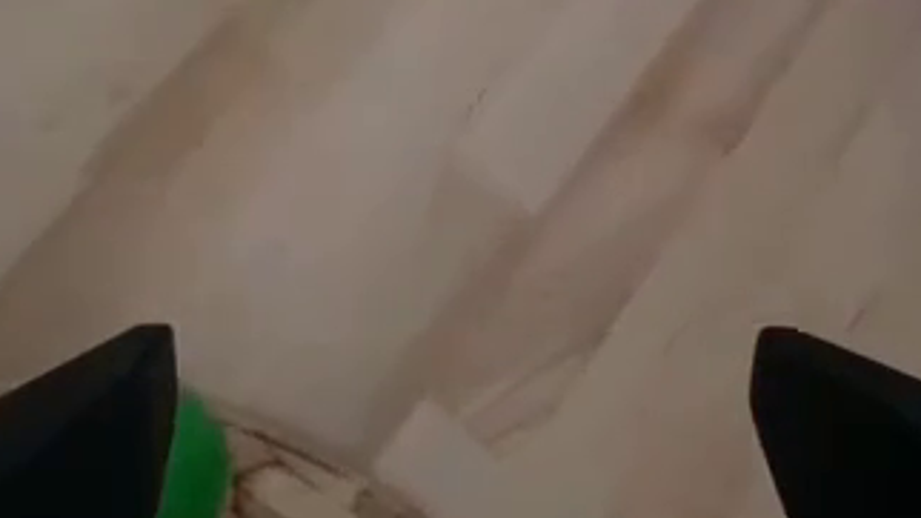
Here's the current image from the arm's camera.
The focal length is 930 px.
Question: what depth is the lime at [190, 499] at
Measure in m. No need to be exact.
Answer: 0.25 m

Question: which way to nudge the arm for the lime at [190, 499], left or right
Answer: Left

Question: wrist camera: gripper needs up or down to point at the lime at [190, 499]?
Answer: Down

